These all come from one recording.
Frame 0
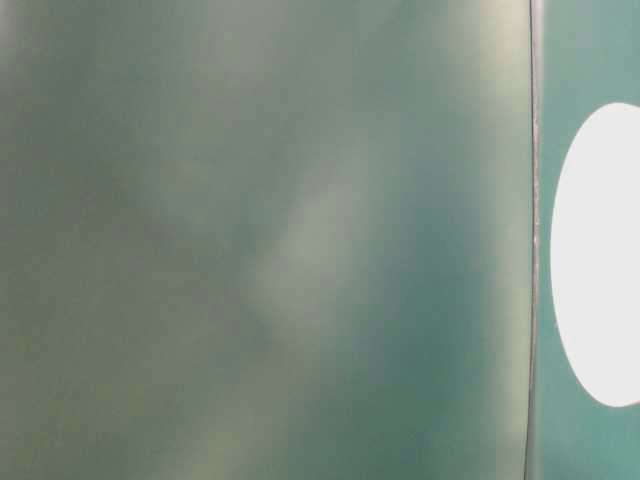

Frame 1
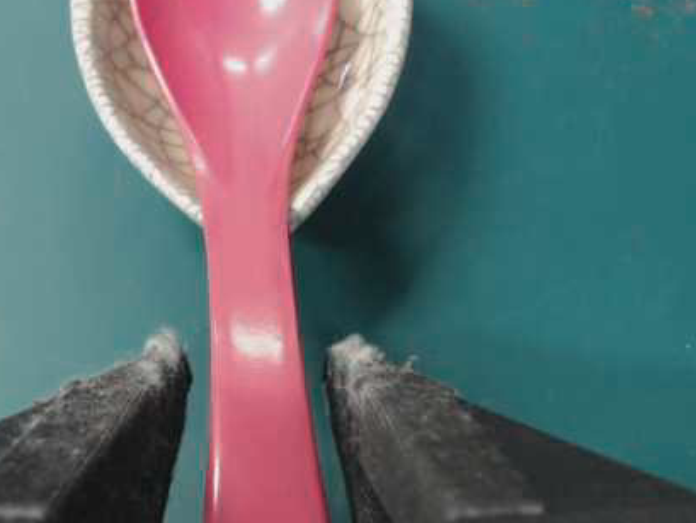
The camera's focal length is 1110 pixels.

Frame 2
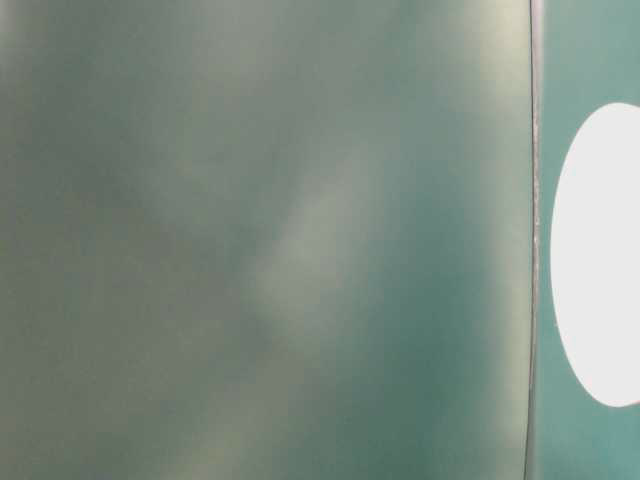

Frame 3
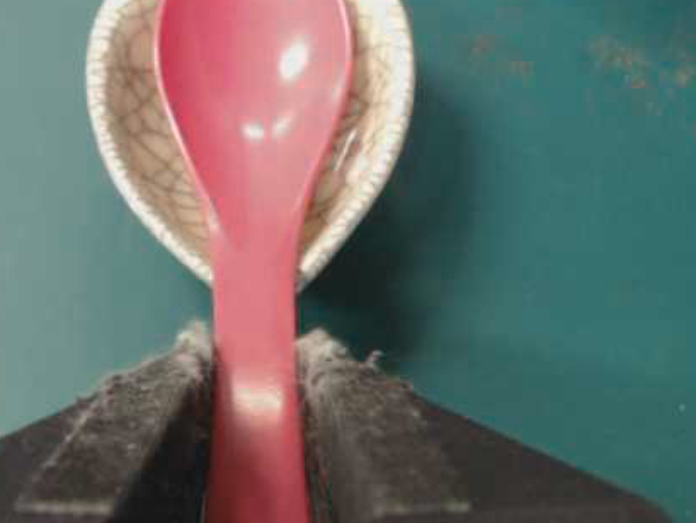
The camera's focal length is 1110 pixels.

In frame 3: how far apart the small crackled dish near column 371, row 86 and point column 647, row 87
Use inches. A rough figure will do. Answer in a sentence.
It's about 3in.
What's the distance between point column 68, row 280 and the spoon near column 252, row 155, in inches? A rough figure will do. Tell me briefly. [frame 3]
About 2in apart.
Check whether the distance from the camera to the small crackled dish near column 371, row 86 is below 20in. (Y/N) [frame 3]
Y
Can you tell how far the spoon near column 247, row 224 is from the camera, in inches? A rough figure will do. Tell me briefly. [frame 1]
Roughly 7in.
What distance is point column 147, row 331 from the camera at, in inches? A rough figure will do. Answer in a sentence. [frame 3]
It's 8in away.
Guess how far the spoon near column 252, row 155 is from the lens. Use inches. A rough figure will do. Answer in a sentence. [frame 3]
It's 8in away.
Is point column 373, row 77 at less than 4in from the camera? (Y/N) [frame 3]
N
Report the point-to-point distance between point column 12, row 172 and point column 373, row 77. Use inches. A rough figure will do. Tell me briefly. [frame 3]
Somewhere around 3in.
